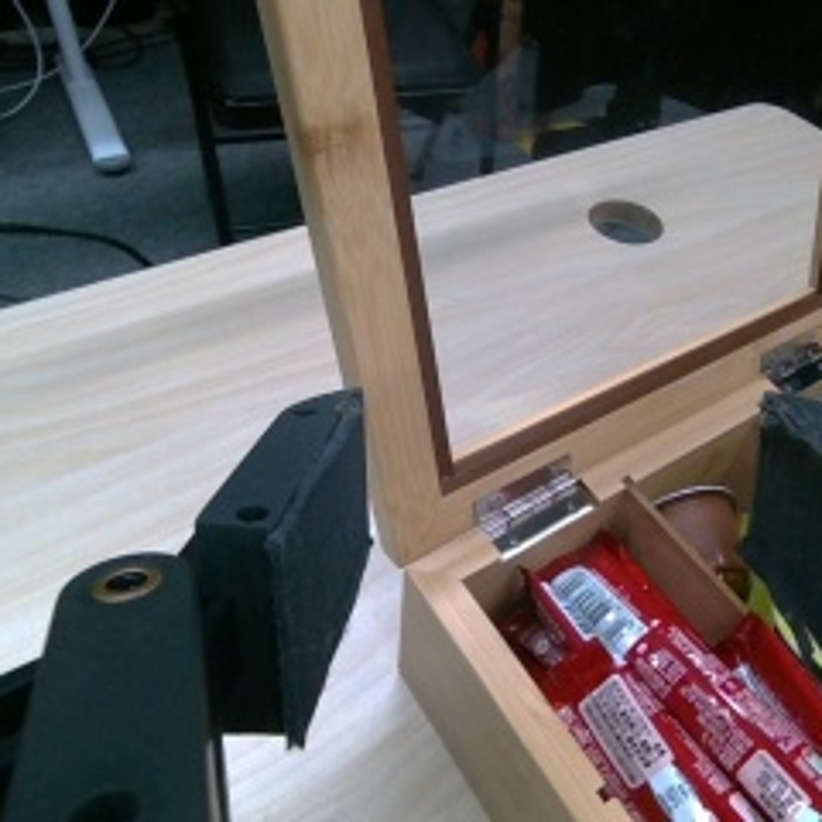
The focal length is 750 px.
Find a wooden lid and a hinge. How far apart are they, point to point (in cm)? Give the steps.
Wooden lid: pixel (710, 179), depth ≈ 24.7 cm
Hinge: pixel (546, 498), depth ≈ 23.9 cm
Offset in the image plane ≈ 11.9 cm
Depth offset = 24.7 - 23.9 = 0.8 cm
Straight-line distance = √(offset in the image plane² + depth offset²) = √(11.9² + 0.8²) = 11.9 cm
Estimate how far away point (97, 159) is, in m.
1.471
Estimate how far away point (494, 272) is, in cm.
20.5
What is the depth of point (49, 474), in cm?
30.8
